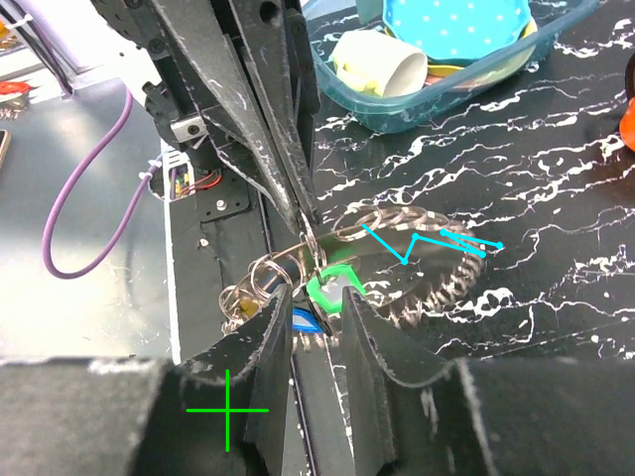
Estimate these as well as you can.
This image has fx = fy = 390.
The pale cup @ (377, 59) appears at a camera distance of 0.471m.
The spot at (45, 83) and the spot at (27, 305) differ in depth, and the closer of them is the spot at (27, 305).
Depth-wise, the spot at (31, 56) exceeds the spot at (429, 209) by 0.281m.
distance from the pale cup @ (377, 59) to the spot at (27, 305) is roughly 0.543m
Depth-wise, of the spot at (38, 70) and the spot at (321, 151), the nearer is the spot at (321, 151).
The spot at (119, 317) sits 0.467m from the camera.
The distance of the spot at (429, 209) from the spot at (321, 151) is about 0.166m.
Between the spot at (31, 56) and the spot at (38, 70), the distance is 0.057m.
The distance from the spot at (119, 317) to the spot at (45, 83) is 0.513m.
